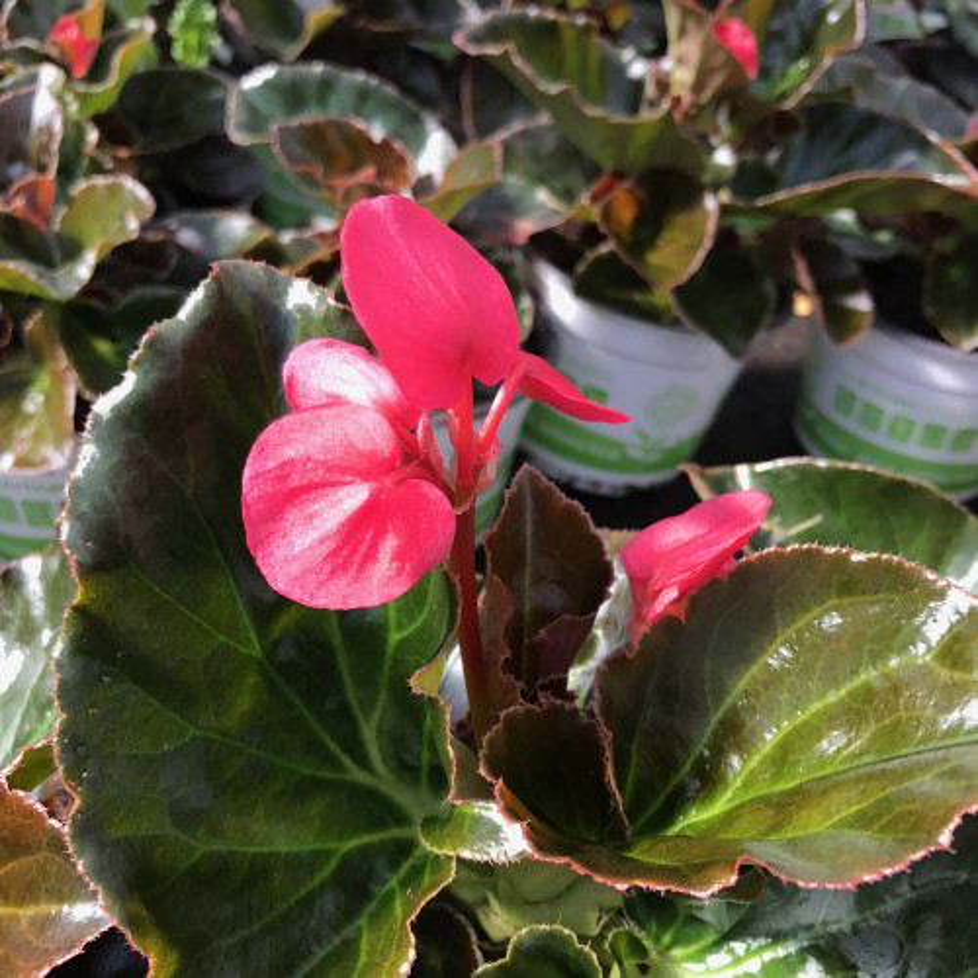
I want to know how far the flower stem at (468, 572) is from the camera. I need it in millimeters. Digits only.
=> 258
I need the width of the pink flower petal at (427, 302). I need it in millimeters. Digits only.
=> 18
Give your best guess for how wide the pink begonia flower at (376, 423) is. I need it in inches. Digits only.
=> 1.8
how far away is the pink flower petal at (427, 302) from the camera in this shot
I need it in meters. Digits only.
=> 0.227
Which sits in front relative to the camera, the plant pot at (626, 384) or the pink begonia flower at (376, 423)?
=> pink begonia flower
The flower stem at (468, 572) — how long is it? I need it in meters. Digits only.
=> 0.052
